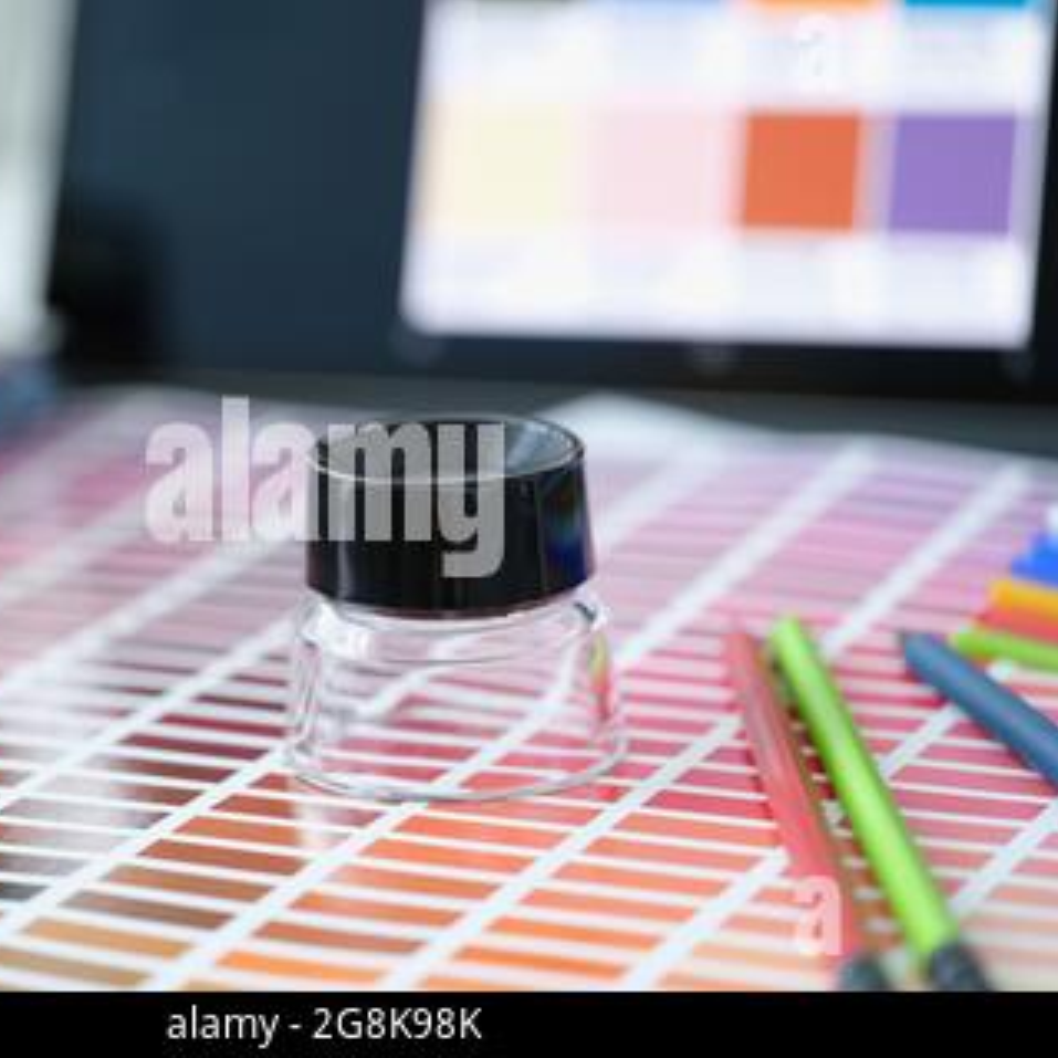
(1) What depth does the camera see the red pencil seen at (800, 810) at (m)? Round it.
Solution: Roughly 0.53 metres from the viewpoint.
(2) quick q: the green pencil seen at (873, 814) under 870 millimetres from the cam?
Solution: yes
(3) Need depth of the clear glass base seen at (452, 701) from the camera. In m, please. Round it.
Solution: It's 0.59 metres away.
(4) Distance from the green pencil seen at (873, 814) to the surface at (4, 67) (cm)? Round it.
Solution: Straight line: 36 centimetres.
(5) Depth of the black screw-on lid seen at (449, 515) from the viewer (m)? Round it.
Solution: Approximately 0.54 metres.
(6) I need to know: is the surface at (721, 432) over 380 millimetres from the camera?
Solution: yes
